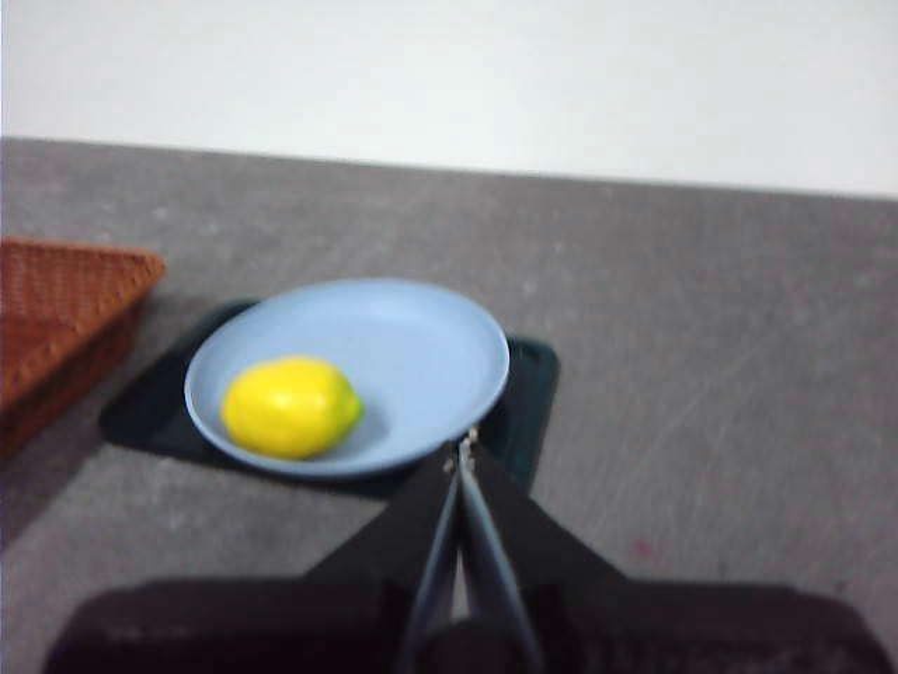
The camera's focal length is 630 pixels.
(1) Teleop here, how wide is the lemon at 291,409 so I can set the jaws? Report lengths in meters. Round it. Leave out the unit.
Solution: 0.07
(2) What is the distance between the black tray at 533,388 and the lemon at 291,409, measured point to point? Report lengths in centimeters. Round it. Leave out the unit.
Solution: 16
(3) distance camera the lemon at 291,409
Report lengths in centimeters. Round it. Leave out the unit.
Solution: 33
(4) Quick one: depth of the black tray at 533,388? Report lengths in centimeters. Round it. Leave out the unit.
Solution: 41
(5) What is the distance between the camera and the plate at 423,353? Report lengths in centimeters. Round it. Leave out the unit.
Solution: 44
